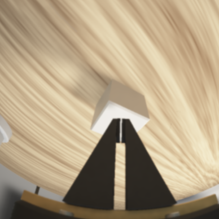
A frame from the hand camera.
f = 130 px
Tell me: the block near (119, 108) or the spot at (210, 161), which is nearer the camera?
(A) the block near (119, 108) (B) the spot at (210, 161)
A
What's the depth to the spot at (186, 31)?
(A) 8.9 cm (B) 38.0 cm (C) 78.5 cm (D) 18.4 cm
A
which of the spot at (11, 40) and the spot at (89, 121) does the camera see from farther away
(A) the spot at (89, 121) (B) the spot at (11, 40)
A
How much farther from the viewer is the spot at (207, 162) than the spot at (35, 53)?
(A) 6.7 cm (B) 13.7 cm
B
